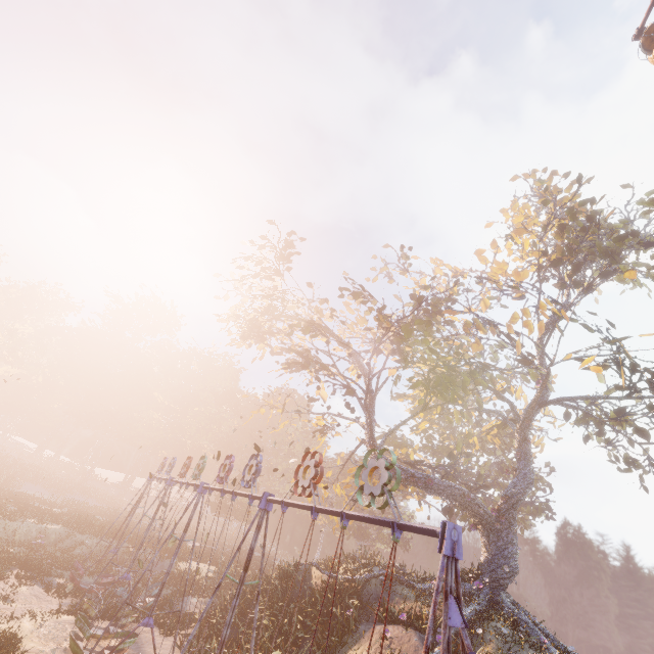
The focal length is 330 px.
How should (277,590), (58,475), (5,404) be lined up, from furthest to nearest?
1. (5,404)
2. (58,475)
3. (277,590)

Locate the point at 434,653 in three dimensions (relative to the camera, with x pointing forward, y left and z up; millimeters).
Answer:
(12336, -4067, -12317)

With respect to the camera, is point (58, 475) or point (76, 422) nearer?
point (58, 475)

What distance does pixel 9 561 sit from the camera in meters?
18.0

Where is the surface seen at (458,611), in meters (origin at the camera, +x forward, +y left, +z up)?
(4.21, -1.69, -3.66)

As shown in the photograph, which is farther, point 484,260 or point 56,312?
point 56,312

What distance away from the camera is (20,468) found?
166ft

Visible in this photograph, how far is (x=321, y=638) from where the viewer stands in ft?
43.5

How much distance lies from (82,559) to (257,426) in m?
41.0

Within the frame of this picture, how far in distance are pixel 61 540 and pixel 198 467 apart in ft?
61.6

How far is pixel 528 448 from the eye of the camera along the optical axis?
20.4m

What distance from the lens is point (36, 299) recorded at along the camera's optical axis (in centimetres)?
5978

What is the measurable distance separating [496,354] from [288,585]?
18.4 meters

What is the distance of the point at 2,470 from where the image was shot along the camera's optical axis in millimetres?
42562

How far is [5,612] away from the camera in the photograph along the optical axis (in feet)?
42.8

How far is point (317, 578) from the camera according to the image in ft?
55.2

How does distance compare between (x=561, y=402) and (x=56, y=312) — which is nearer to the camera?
(x=561, y=402)

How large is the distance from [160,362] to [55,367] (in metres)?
18.8

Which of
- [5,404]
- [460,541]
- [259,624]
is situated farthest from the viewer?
[5,404]

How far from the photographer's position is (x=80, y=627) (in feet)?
37.6

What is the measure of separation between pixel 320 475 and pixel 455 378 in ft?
49.2

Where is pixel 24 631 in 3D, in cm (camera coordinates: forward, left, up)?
(1241, 1150, -1153)

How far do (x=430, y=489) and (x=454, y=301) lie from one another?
13.0 meters
